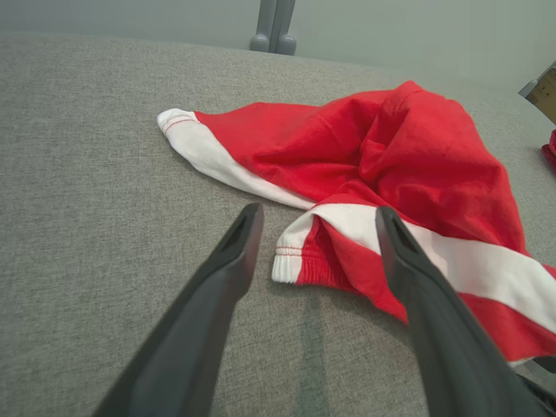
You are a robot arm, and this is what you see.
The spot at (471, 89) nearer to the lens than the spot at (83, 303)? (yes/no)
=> no
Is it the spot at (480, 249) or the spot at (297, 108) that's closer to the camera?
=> the spot at (480, 249)
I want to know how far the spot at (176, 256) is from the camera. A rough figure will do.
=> 16 centimeters
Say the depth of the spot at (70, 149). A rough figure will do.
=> 18 centimeters
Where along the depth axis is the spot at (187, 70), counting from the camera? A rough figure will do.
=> 24 centimeters
